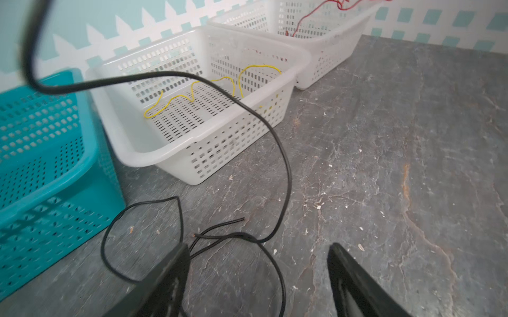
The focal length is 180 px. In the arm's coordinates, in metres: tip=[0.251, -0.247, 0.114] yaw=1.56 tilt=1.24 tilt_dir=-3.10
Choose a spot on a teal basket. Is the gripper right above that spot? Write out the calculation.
Teal basket: pixel (62, 199)
Where the gripper would land: (271, 291)
Gap right in the picture ≈ -0.190 m
Gap up in the picture ≈ 0.060 m
Picture right, in the arm's axes = (cos(yaw), sin(yaw)) = (cos(1.56), sin(1.56)) = (0.011, 1.000)
Picture up, in the arm's axes = (-sin(yaw), cos(yaw)) = (-1.000, 0.011)
Move = gap right × picture right + gap up × picture up = -0.190 × (0.011, 1.000) + 0.060 × (-1.000, 0.011) = (-0.062, -0.189) m
New position = tip + move = (0.251, -0.247) + (-0.062, -0.189) = (0.189, -0.436) m
Distance to move = √((-0.062)² + (-0.189)²) = 0.199 m
Lined up (within 0.02 m)? 0.199 ≥ 0.02, so no
